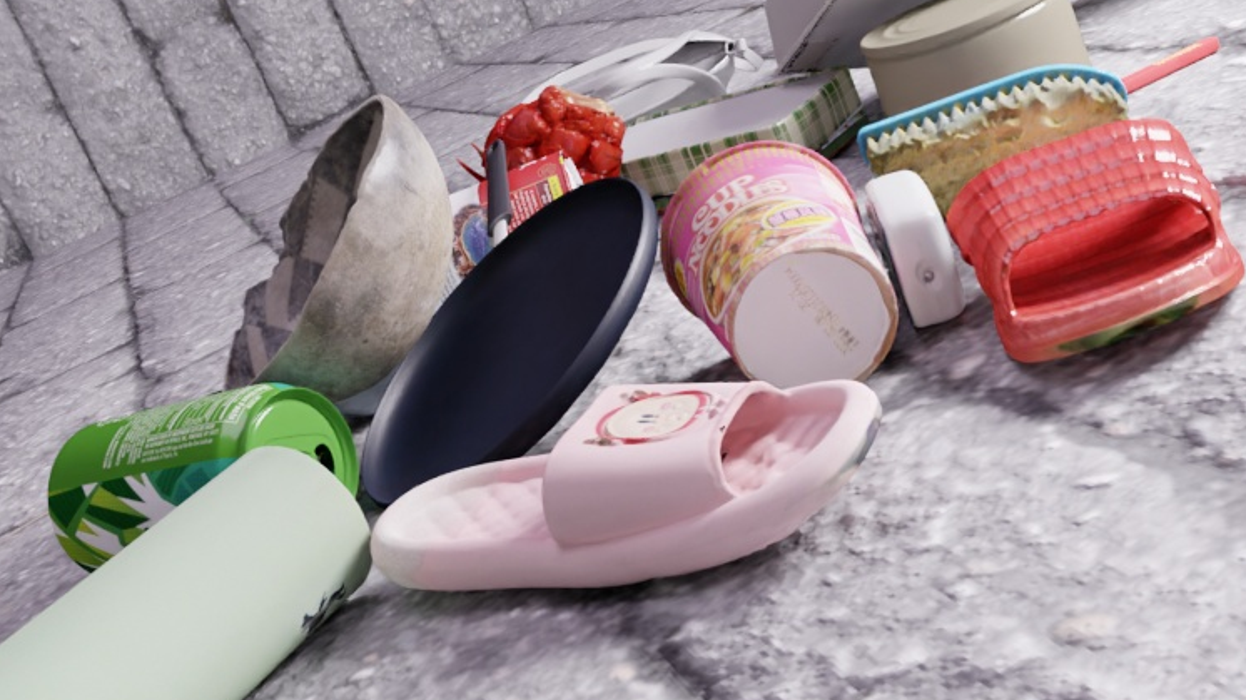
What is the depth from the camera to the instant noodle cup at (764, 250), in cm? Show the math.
Opposite edges: (779, 141), (779, 387)
Real size parallel to the image plane ≈ 10.8 cm
Size in pixels = 387 - 141 = 246 px
Focal length ≈ 1530 px
Distance = focal length · real size / size in pixels = 1530 · 10.8 / 246 = 67.2 cm
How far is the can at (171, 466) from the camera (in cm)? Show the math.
Opposite edges: (48, 513), (349, 425)
Real size parallel to the image plane ≈ 15.4 cm
Size in pixels = √((349 - 48)² + (513 - 425)²) = 314 px
Distance = focal length · real size / size in pixels = 1530 · 15.4 / 314 = 75.0 cm
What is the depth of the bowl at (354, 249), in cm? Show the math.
Opposite edges: (386, 95), (239, 386)
Real size parallel to the image plane ≈ 17.3 cm
Size in pixels = √((386 - 239)² + (386 - 95)²) = 326 px
Distance = focal length · real size / size in pixels = 1530 · 17.3 / 326 = 81.2 cm
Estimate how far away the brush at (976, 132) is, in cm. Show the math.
Opposite edges: (876, 176), (1126, 90)
Real size parallel to the image plane ≈ 14.0 cm
Size in pixels = √((1126 - 876)² + (176 - 90)²) = 264 px
Distance = focal length · real size / size in pixels = 1530 · 14.0 / 264 = 81.1 cm
